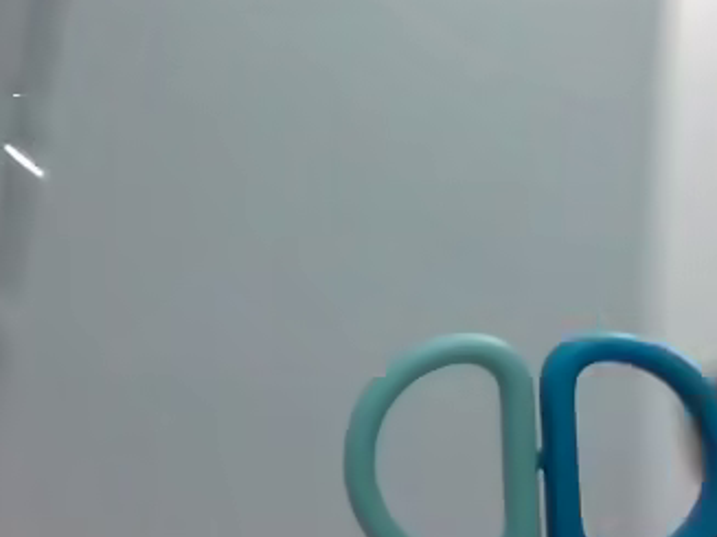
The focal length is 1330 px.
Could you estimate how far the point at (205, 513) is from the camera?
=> 0.805 m
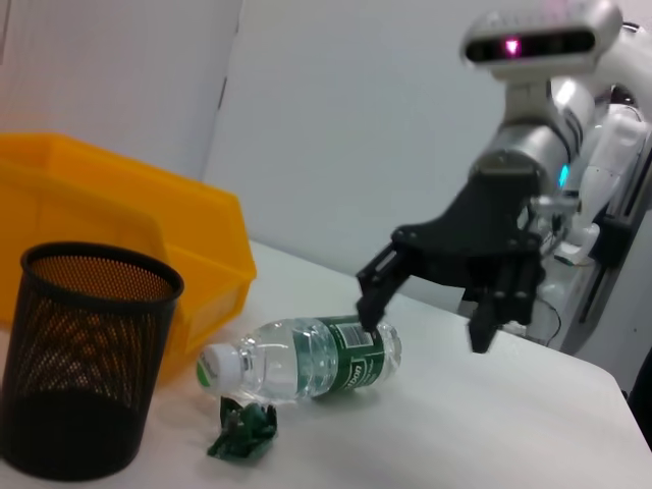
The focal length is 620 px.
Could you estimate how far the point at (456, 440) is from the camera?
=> 0.489 m
